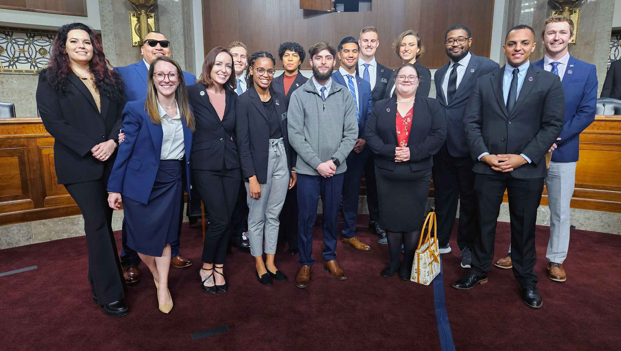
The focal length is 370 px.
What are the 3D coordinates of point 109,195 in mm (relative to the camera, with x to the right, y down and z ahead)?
(-1159, 113, 2145)

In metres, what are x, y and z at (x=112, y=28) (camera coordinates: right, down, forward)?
(-3.00, -2.22, 5.64)

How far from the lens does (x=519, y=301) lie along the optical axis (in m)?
2.43

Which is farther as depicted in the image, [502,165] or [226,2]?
[226,2]

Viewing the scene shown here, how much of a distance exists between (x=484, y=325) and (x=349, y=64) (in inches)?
86.9

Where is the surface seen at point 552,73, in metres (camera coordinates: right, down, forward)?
(1.48, -0.62, 2.27)

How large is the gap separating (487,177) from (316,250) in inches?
61.9

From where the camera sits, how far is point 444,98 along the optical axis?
2922mm

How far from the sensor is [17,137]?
11.0 ft

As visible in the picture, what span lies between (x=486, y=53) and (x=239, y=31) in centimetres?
410

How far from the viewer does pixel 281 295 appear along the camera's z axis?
8.25 ft

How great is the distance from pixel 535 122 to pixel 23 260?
4.08 m

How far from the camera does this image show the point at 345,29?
20.8 ft

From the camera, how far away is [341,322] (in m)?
2.19

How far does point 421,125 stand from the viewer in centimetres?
257

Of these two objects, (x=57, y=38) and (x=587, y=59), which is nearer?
(x=57, y=38)

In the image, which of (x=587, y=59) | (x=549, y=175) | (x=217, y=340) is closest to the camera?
(x=217, y=340)

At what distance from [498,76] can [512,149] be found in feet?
1.60

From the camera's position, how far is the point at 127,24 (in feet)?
17.7

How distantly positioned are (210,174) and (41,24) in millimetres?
5606

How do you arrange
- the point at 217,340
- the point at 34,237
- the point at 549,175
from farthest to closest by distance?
1. the point at 34,237
2. the point at 549,175
3. the point at 217,340

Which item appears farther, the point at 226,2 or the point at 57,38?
the point at 226,2

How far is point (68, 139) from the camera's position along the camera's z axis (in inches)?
80.7
